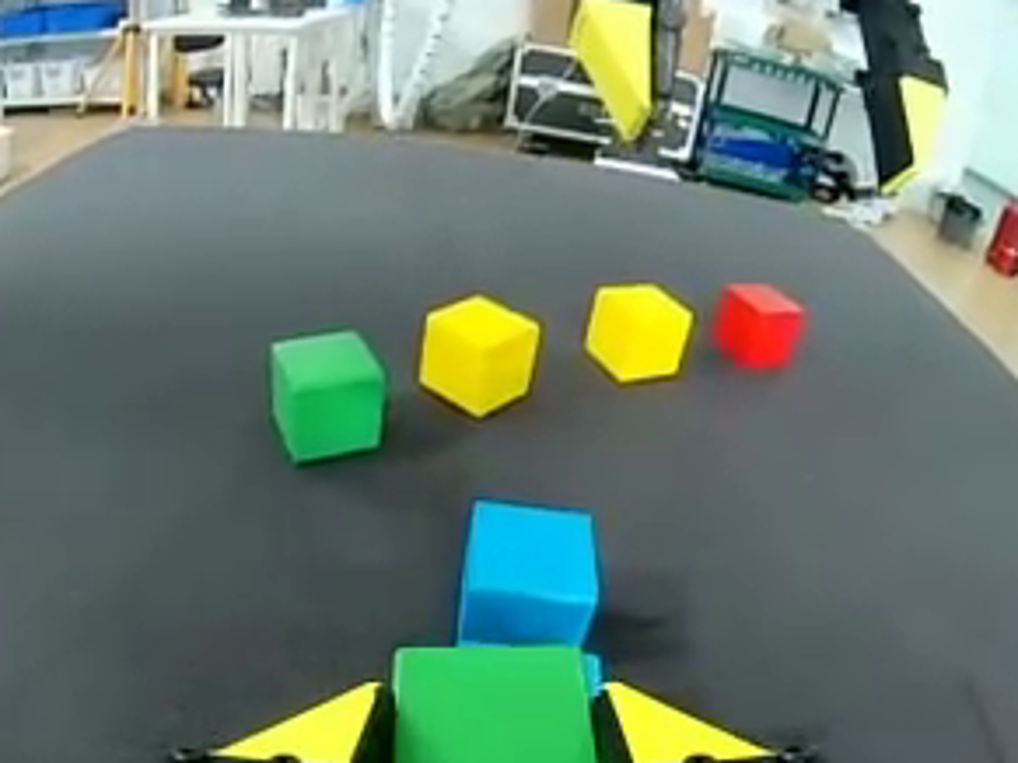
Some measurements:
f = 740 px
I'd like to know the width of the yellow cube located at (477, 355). Approximately 43 mm.
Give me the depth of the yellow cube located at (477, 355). Approximately 259 mm.
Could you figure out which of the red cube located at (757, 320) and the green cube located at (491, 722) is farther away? The red cube.
